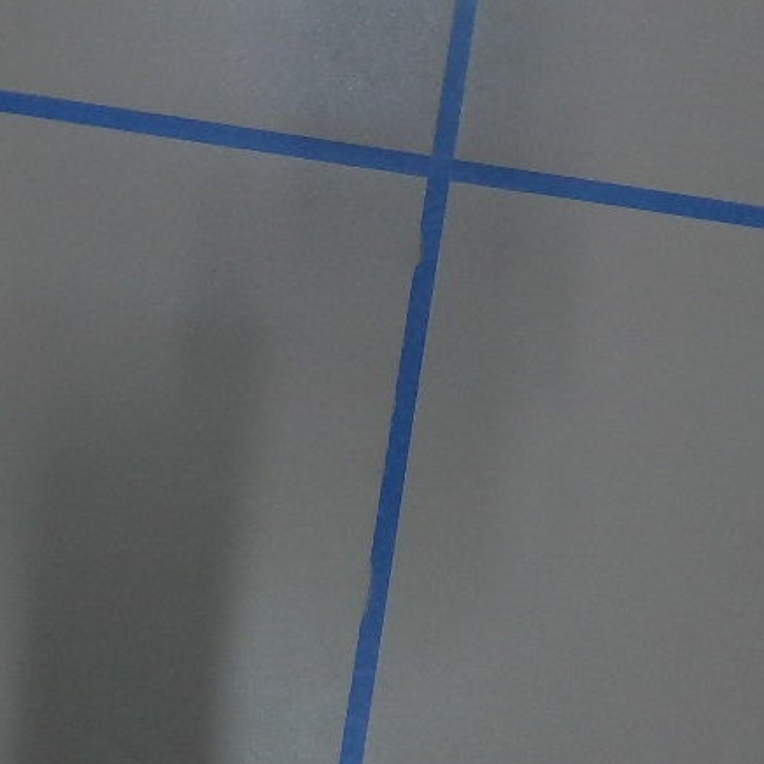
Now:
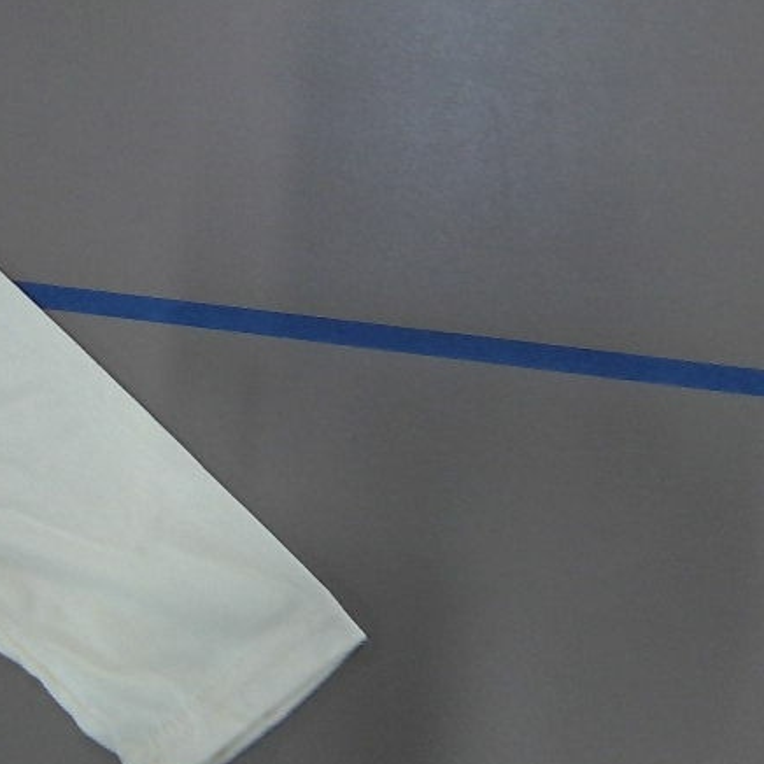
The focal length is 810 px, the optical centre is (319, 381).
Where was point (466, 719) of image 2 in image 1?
[50, 412]
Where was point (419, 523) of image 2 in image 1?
[21, 254]
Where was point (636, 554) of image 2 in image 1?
[197, 283]
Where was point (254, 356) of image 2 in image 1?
out of view
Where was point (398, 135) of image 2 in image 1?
out of view
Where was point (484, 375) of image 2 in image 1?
[83, 134]
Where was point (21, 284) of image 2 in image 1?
out of view
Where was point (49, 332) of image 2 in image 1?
out of view
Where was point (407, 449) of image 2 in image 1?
[15, 193]
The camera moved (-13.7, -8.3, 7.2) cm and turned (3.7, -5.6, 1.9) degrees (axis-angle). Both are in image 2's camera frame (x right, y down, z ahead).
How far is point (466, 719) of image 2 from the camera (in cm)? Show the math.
In image 1: (50, 412)
Lens distortion: small
Without the rotation = (50, 412) rotated by (-3.7, 5.6, -1.9) degrees = (136, 471)
Shift in x = 136 − 466 = -330 px
Pixels from centre = 136 − 319 = -183 px
Depth = (focal length × move right − pixels from centre × move ahead) / shift = (810 × (-13.7) − (-183) × 7.2) / (-330) = (-11097 − (-1317.6)) / (-330) = -9779.4 / (-330) = 29.6 cm
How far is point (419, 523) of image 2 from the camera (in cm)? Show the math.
In image 1: (21, 254)
Lens distortion: small
Without the rotation = (21, 254) rotated by (-3.7, 5.6, -1.9) degrees = (107, 318)
Shift in x = 107 − 419 = -312 px
Pixels from centre = 107 − 319 = -212 px
Depth = (focal length × move right − pixels from centre × move ahead) / shift = (810 × (-13.7) − (-212) × 7.2) / (-312) = (-11097 − (-1526.4)) / (-312) = -9570.6 / (-312) = 30.7 cm
